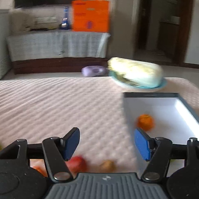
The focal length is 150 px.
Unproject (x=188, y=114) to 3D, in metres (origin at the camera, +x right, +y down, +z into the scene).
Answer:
(0.234, 0.041, 0.350)

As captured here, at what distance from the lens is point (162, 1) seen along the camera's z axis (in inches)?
110.18

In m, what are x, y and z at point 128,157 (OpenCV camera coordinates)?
(0.053, 0.111, 0.270)

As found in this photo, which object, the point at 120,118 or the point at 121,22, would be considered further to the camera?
the point at 121,22

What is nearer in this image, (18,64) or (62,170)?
(62,170)

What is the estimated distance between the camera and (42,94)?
45.8cm

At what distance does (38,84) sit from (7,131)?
25.0cm

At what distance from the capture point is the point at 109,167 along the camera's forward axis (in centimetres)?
23.3

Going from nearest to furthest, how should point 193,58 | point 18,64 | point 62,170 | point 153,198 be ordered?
point 153,198, point 62,170, point 18,64, point 193,58

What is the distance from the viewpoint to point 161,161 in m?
0.071

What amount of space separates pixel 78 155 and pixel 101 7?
1.634 meters

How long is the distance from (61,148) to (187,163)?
0.082m

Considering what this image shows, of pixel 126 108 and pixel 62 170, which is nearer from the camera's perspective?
pixel 62 170

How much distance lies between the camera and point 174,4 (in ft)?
9.253

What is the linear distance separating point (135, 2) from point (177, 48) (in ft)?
4.033

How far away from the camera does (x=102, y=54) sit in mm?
1781

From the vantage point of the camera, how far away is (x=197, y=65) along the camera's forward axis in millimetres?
2496

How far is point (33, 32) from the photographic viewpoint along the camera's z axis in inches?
64.39

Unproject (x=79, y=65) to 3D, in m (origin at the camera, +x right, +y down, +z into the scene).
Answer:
(-0.244, -0.410, 1.818)

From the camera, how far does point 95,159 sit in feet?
0.876

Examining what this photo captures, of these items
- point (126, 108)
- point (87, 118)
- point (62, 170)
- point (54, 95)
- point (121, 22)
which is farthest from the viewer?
point (121, 22)

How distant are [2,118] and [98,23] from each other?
1566 mm

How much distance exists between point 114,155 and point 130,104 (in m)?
0.169
